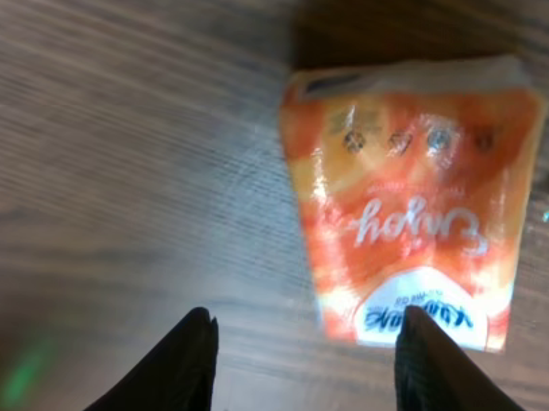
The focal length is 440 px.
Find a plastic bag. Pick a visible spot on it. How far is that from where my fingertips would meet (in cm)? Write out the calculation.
Where the fingertips would meet: pixel (295, 331), depth ~ 9.5 cm
Plastic bag: pixel (413, 134), depth ~ 8.7 cm
Forward = object depth - fingertip depth = 8.7 - 9.5 = -0.8 cm
Right of the fingertips ~ 2.3 cm
Down from the fingertips ~ -4.2 cm
Total distance = sqrt(forward**2 + right**2 + down**2) = sqrt((-0.8)**2 + 2.3**2 + (-4.2)**2) = 4.9 cm
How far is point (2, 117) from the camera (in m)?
0.13
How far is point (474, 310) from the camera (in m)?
0.11
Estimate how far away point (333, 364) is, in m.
0.18
